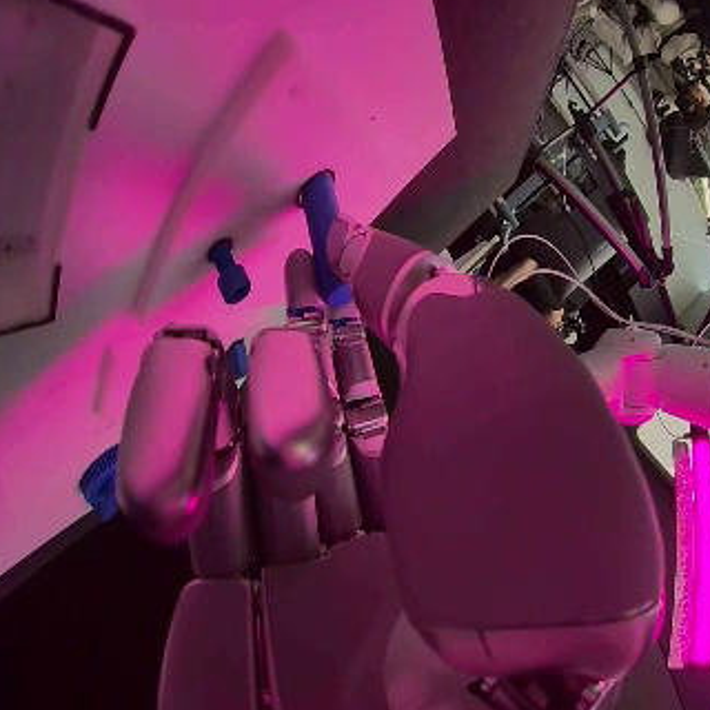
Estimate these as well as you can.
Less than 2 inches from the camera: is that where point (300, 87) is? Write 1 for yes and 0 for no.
0
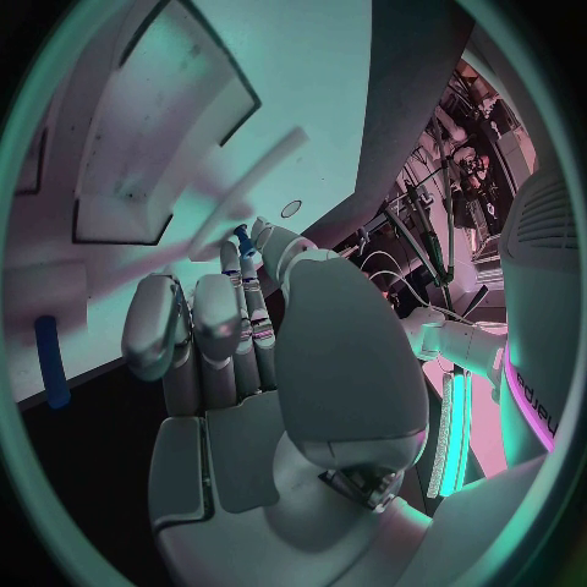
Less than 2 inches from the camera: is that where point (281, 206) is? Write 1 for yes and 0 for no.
0
